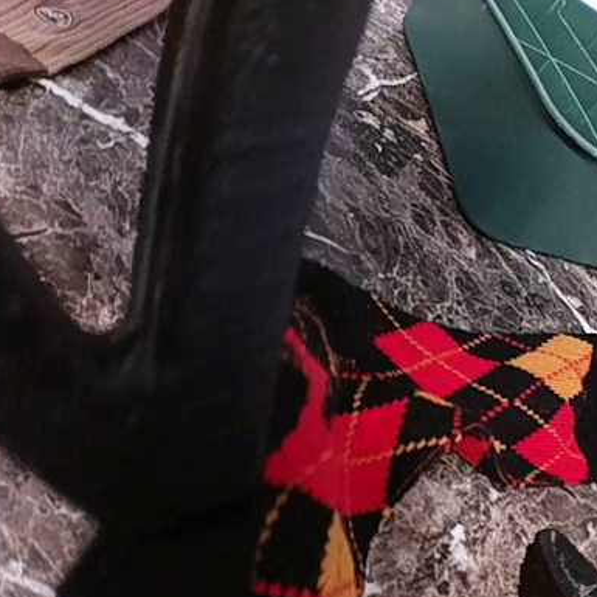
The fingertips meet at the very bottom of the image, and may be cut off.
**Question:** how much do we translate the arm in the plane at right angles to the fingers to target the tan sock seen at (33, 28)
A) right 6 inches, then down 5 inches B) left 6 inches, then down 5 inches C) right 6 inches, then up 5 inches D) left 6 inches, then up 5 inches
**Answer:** D) left 6 inches, then up 5 inches

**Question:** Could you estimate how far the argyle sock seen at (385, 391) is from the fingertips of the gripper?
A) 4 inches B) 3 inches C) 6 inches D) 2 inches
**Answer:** A) 4 inches

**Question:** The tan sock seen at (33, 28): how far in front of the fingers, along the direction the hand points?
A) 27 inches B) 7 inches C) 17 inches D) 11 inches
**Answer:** B) 7 inches

